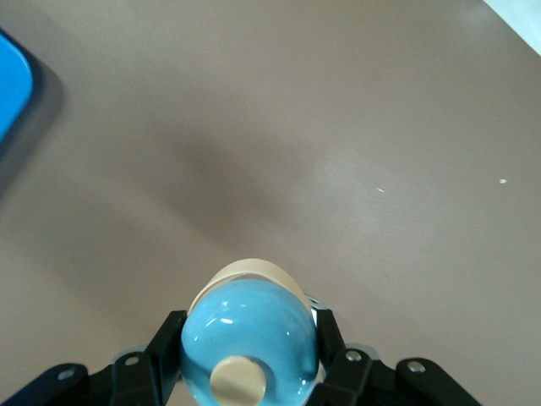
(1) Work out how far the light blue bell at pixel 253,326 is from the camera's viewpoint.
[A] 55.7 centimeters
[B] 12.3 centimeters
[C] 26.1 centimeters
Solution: B
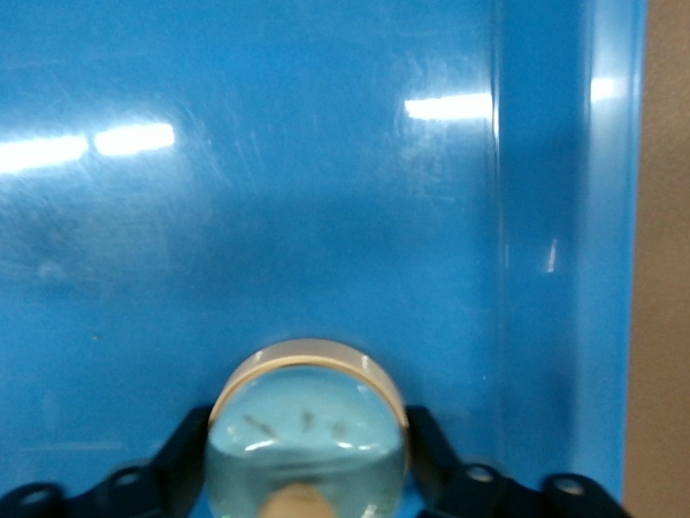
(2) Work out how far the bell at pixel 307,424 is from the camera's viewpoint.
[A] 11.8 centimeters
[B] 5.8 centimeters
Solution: A
